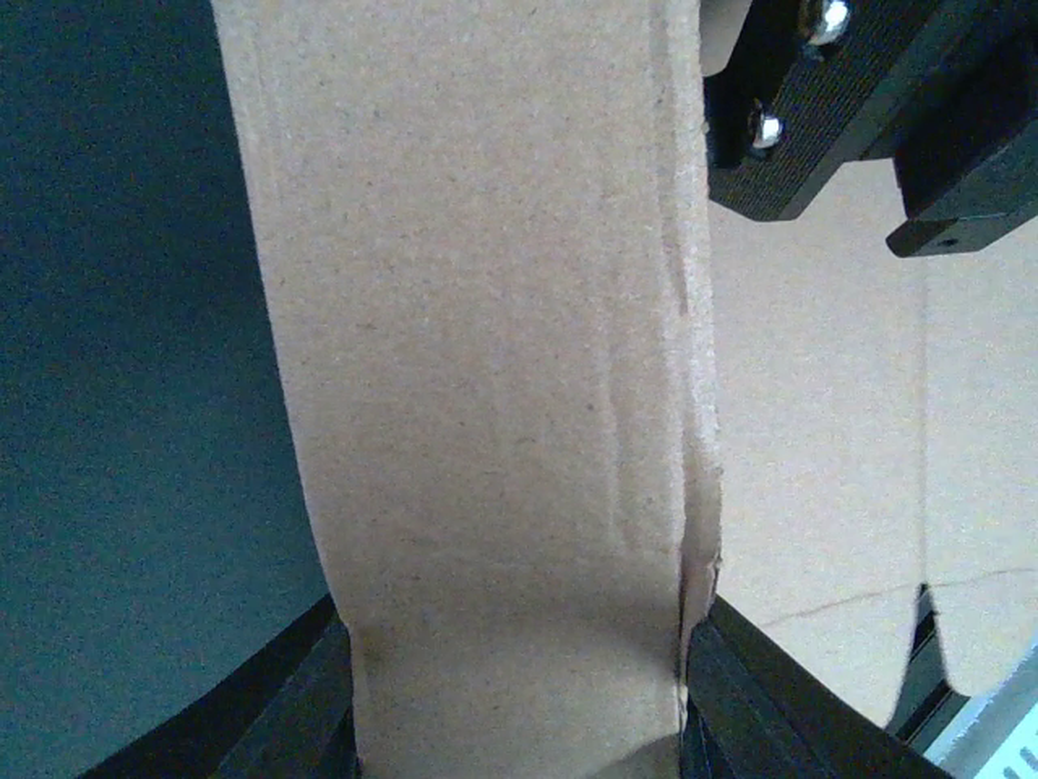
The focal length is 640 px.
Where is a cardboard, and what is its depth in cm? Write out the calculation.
Pixel: (477, 177)
Edges: (286, 396), (712, 376)
Apparent size = sqrt((712 - 286)^2 + (396 - 376)^2) = 426 px
Real size: about 4.8 cm
Depth = focal length * real size / apparent size = 640 * 4.8 / 426 = 7.2 cm
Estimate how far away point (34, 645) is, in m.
0.157
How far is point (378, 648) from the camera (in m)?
0.076
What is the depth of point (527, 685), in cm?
7.8
